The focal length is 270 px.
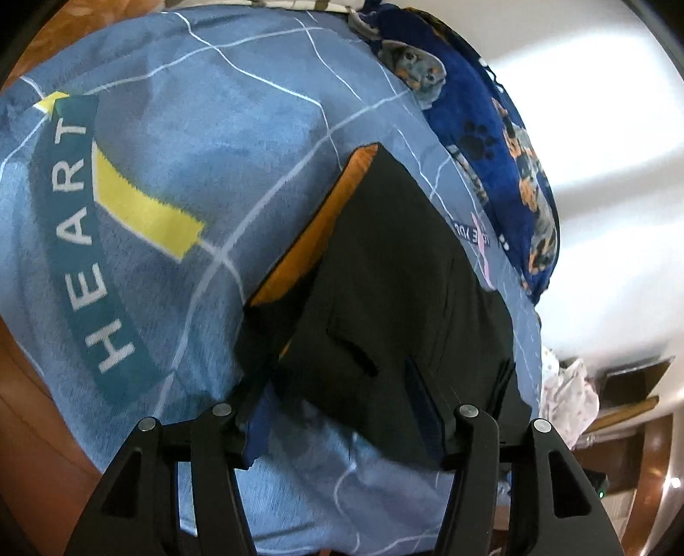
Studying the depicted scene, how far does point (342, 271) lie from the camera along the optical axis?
12.8 centimetres

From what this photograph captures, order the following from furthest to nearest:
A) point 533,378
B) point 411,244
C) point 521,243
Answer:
point 533,378, point 521,243, point 411,244

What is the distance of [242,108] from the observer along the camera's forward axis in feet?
0.428

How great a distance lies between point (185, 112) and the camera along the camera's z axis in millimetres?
108

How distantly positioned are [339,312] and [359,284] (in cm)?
2.0

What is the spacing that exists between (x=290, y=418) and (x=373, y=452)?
0.205 feet

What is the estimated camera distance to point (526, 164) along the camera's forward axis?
405 millimetres

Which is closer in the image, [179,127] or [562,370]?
[179,127]

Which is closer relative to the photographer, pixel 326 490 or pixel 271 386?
pixel 271 386

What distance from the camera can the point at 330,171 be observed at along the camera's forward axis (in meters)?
0.155

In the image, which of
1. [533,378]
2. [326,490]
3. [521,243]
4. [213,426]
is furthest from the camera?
[533,378]

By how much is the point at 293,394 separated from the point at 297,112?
0.163 meters

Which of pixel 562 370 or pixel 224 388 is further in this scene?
pixel 562 370

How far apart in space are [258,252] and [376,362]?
0.263 ft

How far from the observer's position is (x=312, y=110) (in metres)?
0.153

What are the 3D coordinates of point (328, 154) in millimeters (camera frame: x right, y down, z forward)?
(-9, -78, 156)

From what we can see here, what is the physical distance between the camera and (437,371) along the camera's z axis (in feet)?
0.583

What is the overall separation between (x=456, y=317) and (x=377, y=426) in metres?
0.115

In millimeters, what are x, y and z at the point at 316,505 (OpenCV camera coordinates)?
(-14, 122, 103)

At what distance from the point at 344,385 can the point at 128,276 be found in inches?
4.30

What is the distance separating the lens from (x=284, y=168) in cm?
12.7

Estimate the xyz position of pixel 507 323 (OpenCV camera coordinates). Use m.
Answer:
(0.234, 0.062, 0.319)

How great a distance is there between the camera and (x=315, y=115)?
15.2 cm
